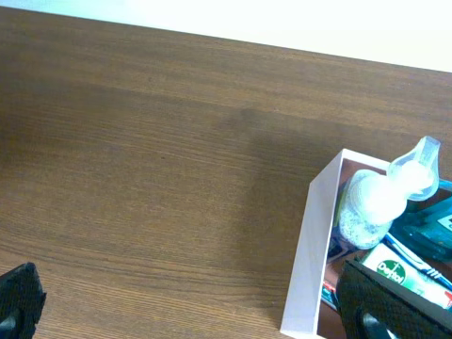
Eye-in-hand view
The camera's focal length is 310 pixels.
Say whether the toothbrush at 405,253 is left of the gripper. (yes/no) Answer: no
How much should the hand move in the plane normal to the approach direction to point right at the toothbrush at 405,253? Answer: Shift 24 centimeters right and 16 centimeters down.
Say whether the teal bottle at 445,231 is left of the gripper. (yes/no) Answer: no
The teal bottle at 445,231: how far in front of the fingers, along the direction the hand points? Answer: About 19 centimeters along the axis.
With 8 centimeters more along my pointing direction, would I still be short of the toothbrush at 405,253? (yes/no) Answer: yes
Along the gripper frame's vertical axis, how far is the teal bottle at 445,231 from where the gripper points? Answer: Move 13 centimeters down.
